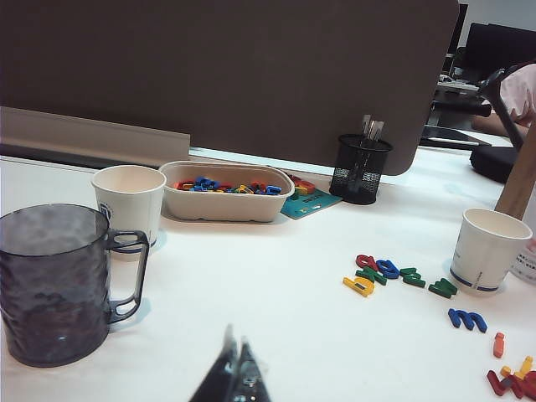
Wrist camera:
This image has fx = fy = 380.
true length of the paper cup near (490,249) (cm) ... 10.1
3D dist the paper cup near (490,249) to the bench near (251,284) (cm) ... 26.0
